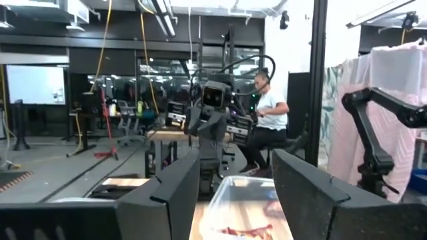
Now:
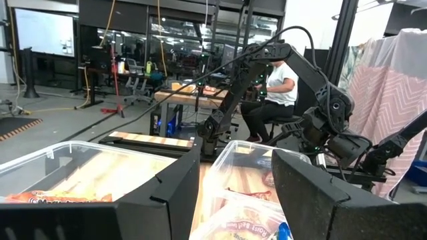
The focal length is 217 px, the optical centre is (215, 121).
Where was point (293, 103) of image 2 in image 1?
[284, 127]
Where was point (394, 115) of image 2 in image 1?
[383, 127]
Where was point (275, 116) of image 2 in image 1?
[269, 141]
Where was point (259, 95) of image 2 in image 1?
[251, 123]
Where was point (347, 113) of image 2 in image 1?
moved
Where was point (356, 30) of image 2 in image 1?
[332, 52]
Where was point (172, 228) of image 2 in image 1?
on the gripper
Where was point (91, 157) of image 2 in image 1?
hidden
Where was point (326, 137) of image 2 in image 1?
moved
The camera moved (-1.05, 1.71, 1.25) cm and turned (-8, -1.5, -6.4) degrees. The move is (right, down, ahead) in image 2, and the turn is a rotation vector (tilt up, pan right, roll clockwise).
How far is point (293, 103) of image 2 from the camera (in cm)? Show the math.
Match in image 1: (284, 127)
Lens distortion: small
Without the rotation = (284, 127) rotated by (8, 1.5, 6.4) degrees = (291, 105)
Parallax in x = 291 - 293 = -2 px, too small to triangulate
Estimated depth ≈ 260.3 cm
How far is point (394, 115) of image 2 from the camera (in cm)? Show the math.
Match in image 1: (383, 127)
Lens distortion: small
Without the rotation = (383, 127) rotated by (8, 1.5, 6.4) degrees = (392, 116)
Parallax in x = 392 - 394 = -2 px, too small to triangulate
Estimated depth ≈ 237.7 cm
